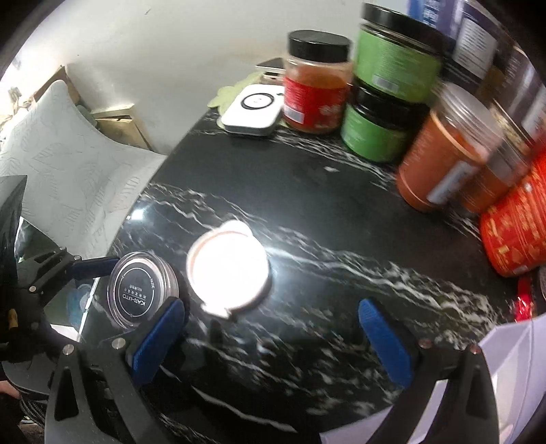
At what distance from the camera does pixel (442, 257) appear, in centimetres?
approximately 15.6cm
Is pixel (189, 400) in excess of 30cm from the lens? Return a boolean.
false
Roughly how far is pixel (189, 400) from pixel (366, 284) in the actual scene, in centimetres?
approximately 17.8cm
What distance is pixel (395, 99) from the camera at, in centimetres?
approximately 12.1cm
